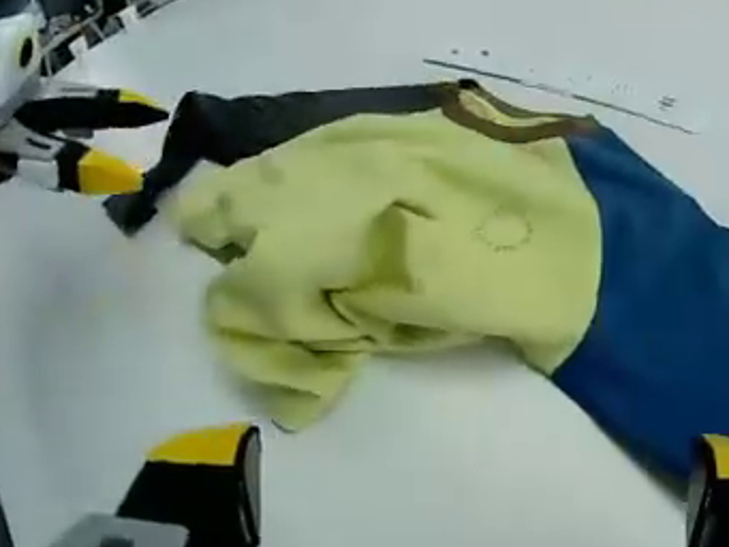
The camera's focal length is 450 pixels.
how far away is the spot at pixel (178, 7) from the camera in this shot Approximately 126.1 cm.
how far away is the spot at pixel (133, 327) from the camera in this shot Approximately 28.3 cm.
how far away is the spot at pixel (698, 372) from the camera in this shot Approximately 15.9 cm.
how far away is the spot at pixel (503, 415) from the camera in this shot Approximately 18.6 cm.
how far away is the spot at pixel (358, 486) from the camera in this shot Approximately 18.2 cm.
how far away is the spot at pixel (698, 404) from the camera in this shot Approximately 15.0 cm.
